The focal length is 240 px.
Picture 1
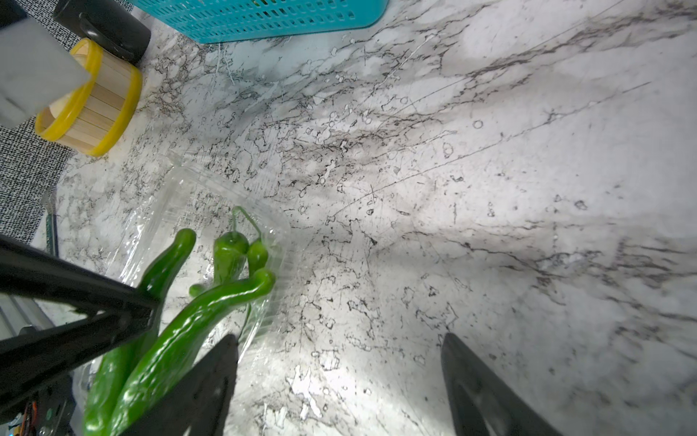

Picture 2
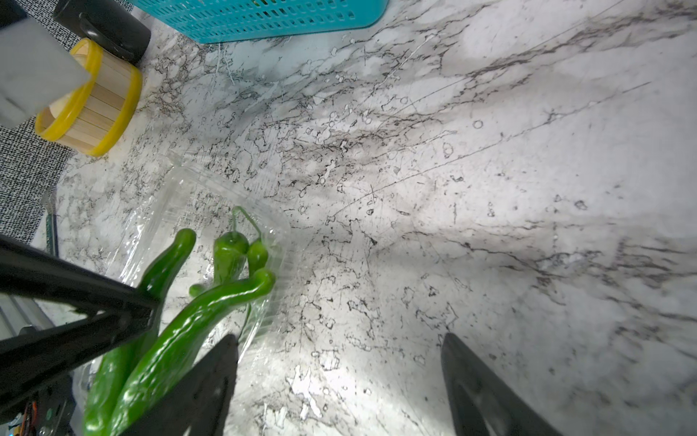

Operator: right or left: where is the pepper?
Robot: Left
